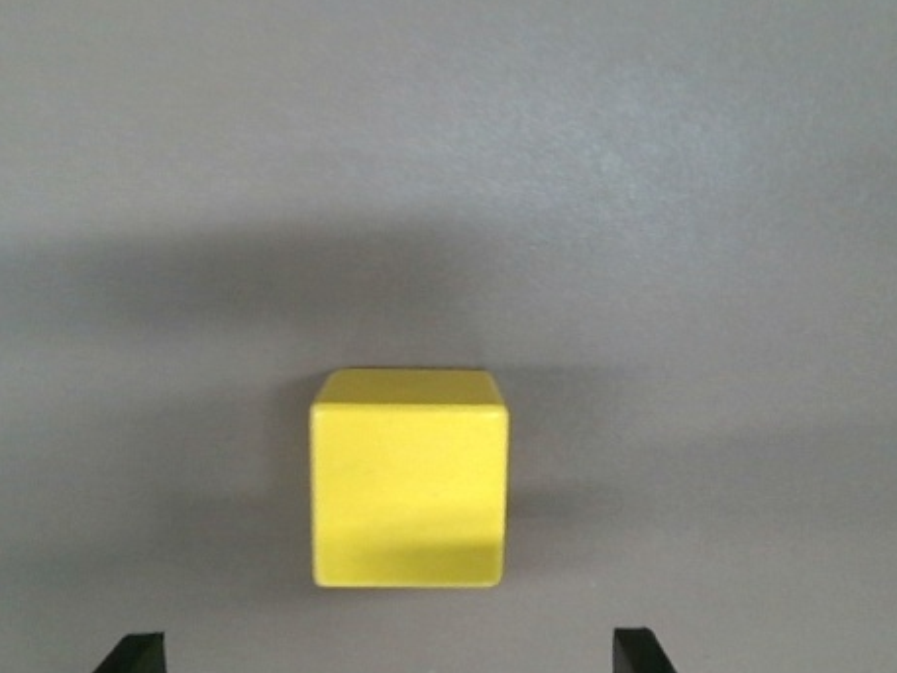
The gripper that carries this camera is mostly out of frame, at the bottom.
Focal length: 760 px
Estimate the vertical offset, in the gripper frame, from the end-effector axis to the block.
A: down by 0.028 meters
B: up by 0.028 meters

B

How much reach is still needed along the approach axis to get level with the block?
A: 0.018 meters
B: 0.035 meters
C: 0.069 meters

B

